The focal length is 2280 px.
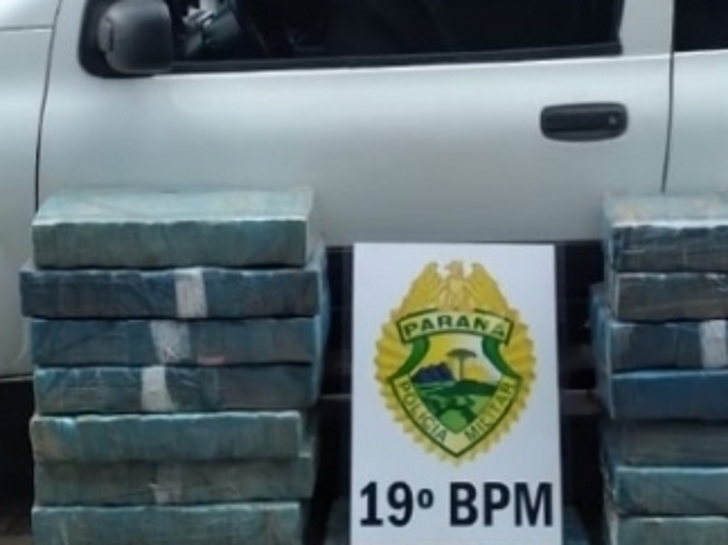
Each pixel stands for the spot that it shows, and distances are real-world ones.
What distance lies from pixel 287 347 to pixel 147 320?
0.31 m

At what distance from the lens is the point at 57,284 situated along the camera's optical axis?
4.97 meters

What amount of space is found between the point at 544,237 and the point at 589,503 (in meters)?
0.83

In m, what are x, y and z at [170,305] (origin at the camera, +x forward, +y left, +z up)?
(4.97, 0.42, -0.07)

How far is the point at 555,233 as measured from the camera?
5.32m

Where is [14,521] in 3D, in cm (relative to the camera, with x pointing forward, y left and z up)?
(578, 88, -63)

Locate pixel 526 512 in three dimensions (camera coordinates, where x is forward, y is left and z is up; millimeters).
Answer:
(5180, -369, -545)

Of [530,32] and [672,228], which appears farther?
[530,32]

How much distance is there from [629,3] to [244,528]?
4.99 ft

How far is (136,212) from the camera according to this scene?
5012 mm

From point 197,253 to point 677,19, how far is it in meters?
1.29

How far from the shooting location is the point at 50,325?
500 centimetres

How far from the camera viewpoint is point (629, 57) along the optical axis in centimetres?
533

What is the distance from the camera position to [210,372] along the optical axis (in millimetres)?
5025

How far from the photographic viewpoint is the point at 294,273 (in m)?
4.97

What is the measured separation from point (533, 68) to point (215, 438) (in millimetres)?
1148

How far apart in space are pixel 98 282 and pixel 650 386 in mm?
1228

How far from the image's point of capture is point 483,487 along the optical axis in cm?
518

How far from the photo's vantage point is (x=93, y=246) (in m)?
4.96
